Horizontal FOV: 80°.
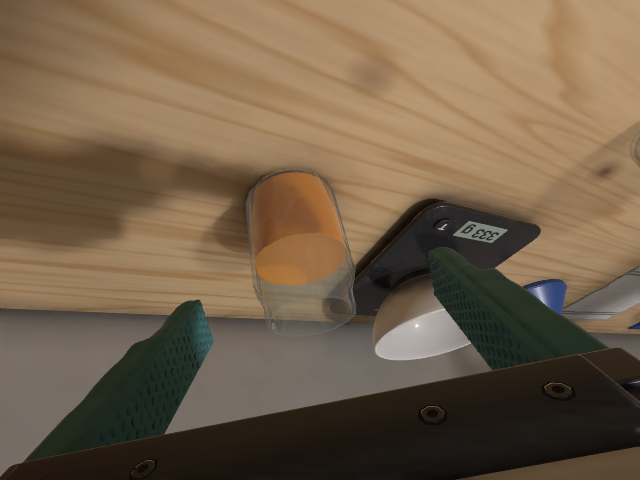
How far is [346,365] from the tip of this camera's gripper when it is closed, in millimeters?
379

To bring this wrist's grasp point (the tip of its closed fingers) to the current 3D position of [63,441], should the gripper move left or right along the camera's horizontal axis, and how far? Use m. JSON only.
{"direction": "left", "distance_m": 0.064}

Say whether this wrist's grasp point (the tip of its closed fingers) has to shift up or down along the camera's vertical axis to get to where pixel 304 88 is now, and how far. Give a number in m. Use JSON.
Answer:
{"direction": "up", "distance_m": 0.126}

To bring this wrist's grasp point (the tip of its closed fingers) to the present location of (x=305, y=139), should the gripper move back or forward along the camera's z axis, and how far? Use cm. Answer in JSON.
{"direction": "forward", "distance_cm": 9.5}

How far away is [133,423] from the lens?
0.11 m

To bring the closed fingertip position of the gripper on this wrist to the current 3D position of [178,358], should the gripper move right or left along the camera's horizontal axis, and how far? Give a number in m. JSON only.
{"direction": "left", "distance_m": 0.055}

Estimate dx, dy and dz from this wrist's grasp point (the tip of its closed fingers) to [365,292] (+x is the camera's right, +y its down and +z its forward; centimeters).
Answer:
(5.6, 3.6, 27.6)

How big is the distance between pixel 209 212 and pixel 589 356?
290mm

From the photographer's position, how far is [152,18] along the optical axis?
0.648ft

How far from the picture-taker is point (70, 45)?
0.659 ft

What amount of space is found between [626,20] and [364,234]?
0.25 meters

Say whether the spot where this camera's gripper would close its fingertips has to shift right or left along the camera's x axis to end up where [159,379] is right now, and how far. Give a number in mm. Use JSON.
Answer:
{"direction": "left", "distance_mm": 55}

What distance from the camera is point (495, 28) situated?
0.775 feet

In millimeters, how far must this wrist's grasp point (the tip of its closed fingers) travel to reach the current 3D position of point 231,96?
143

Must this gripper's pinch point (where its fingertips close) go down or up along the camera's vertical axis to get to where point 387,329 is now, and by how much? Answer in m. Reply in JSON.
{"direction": "down", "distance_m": 0.064}

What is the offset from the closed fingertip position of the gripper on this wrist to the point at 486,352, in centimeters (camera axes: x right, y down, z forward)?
(5.5, 0.9, -6.1)

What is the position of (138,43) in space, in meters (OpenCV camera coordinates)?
(-0.099, -0.107, 0.206)

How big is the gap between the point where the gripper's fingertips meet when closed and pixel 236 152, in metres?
0.14

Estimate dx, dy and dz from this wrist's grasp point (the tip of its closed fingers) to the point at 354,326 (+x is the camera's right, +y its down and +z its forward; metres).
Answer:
(0.054, 0.104, 0.395)

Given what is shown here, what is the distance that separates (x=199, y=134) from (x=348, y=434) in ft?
0.78
